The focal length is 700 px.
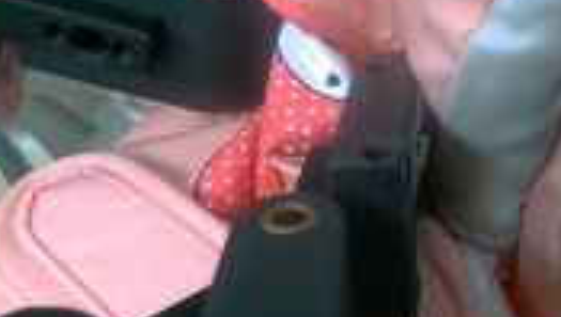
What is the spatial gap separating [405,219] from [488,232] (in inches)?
0.84

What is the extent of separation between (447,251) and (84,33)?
0.057 meters

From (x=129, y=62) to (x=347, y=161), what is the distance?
35 mm

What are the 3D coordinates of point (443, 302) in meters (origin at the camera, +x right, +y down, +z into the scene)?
(0.021, 0.019, 0.090)

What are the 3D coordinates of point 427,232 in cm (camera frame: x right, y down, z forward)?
(1.9, 1.0, 9.1)

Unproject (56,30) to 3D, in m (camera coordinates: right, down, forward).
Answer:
(-0.032, -0.019, 0.109)

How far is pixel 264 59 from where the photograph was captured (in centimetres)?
9.6

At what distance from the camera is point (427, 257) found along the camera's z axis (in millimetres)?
91

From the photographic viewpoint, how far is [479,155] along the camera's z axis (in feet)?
0.271

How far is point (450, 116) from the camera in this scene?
81 mm

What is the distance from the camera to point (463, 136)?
82 millimetres

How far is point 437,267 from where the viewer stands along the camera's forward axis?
90 millimetres

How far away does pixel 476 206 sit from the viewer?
3.43 inches

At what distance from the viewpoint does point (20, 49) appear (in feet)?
0.363

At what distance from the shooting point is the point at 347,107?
0.267ft
